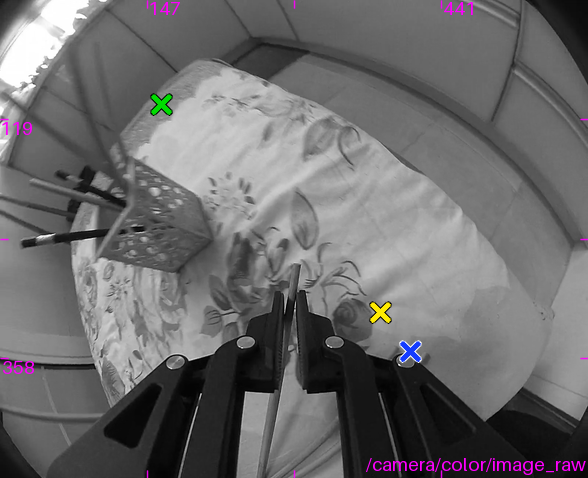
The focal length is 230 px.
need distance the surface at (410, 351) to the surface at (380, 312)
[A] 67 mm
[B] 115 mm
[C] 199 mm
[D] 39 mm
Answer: D
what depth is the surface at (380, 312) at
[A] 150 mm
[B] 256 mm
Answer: A
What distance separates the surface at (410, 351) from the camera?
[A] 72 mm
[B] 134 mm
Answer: B
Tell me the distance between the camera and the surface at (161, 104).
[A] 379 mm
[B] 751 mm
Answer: A
